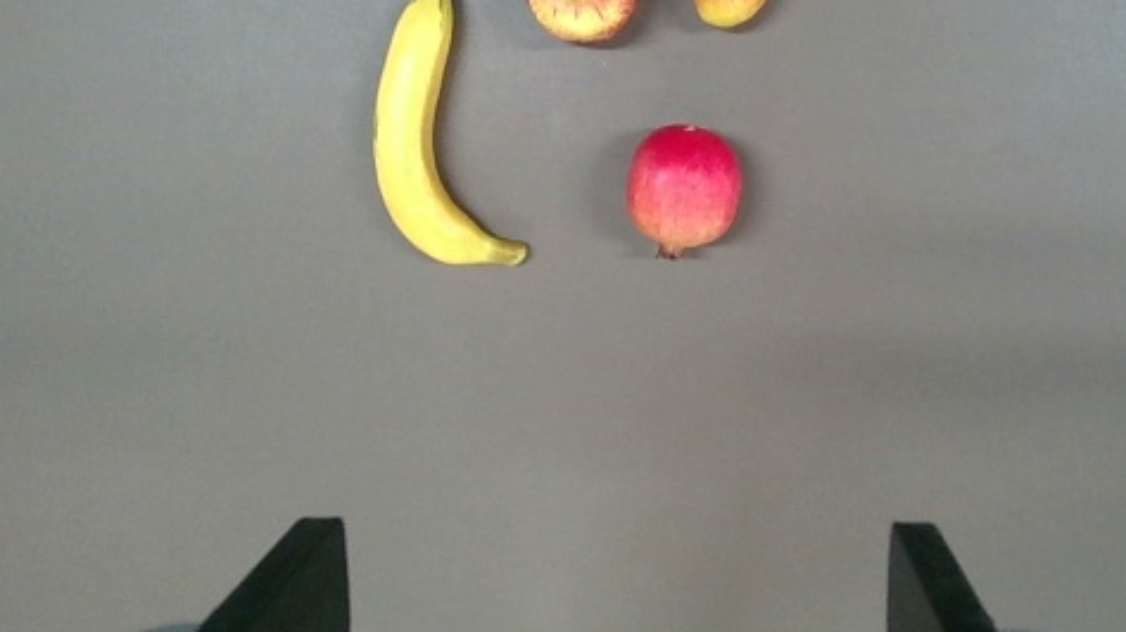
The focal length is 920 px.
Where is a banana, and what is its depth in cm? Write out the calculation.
Position in the image: (433, 222)
Endpoints: (395, 27), (466, 261)
Span in pixels = sqrt((466 - 395)^2 + (261 - 27)^2) = 245 px
Actual span: about 16.1 cm
Distance = focal length * actual span / span in pixels = 920 * 16.1 / 245 = 60.5 cm
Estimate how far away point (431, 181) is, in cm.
61.5
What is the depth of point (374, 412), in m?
0.67
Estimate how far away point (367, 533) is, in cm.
68.3
